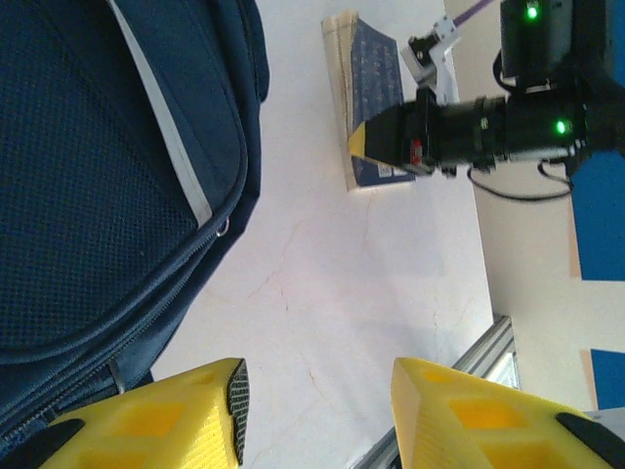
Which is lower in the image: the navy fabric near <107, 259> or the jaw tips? The jaw tips
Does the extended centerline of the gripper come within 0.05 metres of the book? No
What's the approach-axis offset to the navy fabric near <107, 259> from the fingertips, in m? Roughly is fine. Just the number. 0.07
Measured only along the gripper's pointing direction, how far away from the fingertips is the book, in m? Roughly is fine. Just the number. 0.41
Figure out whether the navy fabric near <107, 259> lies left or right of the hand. left
